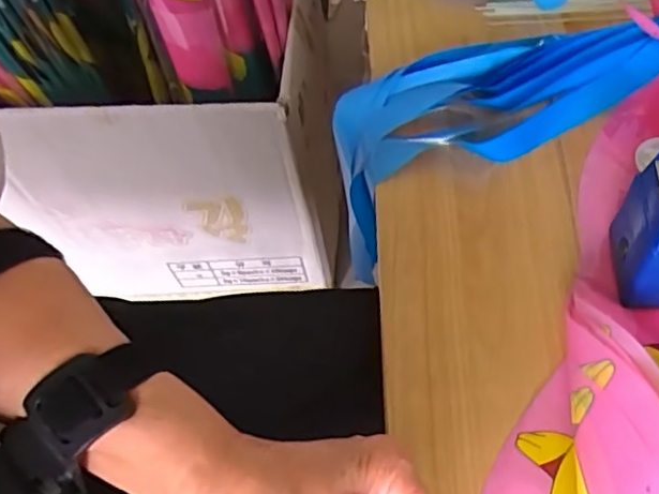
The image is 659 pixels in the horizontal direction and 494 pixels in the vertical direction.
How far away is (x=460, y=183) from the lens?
1.574 ft

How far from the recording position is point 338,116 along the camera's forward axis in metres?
0.551

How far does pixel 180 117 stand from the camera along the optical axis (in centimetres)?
73.0

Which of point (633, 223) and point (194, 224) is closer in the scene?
point (633, 223)

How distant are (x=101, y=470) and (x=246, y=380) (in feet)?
0.439

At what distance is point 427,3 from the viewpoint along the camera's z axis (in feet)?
2.127

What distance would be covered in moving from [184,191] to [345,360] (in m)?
0.454

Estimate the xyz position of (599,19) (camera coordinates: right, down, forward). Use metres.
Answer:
(0.261, -0.220, 0.566)

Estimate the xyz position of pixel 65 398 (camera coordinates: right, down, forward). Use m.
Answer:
(-0.104, 0.064, 0.290)

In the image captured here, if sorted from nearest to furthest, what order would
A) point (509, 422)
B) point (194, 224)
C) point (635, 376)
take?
point (635, 376), point (509, 422), point (194, 224)

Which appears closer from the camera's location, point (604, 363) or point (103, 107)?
point (604, 363)

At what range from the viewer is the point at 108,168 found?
795 millimetres

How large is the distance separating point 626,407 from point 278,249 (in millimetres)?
658

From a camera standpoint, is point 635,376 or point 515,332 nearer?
point 635,376

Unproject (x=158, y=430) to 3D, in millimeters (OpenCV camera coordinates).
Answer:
(-69, 79, 288)

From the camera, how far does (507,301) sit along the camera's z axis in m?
0.417

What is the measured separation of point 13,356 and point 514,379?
0.852ft

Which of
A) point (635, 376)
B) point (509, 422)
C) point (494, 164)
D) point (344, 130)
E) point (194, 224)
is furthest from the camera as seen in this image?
point (194, 224)

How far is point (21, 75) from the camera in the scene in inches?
30.80

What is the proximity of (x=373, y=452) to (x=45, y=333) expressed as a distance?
150 mm

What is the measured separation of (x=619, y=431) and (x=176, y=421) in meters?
0.225

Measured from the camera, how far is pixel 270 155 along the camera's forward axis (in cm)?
75.6

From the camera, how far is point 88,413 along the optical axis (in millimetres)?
286
